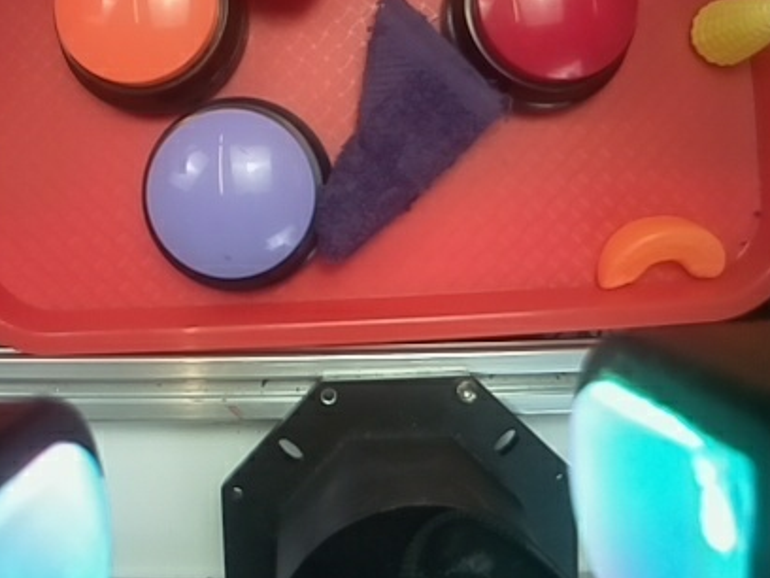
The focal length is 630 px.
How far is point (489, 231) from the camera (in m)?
0.289
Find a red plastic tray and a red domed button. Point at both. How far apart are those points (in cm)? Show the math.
Red plastic tray: at (0, 289), depth ≈ 28.1 cm
Red domed button: at (546, 6), depth ≈ 26.0 cm
Offset across the image ≈ 27.2 cm
Depth offset = 28.1 − 26.0 = 2.1 cm
Distance = √(offset across the image² + depth offset²) = √(27.2² + 2.1²) = 27.3 cm
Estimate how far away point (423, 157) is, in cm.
27.1
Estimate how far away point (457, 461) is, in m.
0.232
